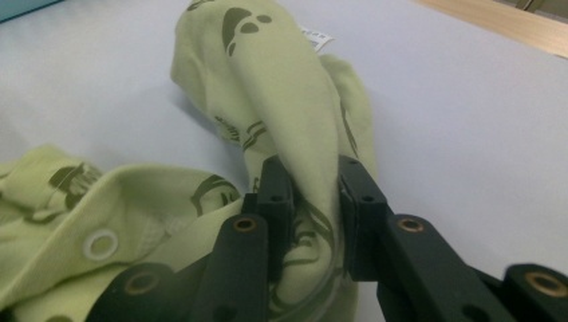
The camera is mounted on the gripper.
Is the spot at (477, 118) in front of the spot at (382, 15), as seen from the camera? Write 1 for yes and 0 for no. 1
How far off is the spot at (334, 215) from whoever took this picture, in m? Just the number. 0.083
Check if the spot at (486, 69) is closer to camera than the spot at (212, 132). Write 1 for yes and 0 for no. 0
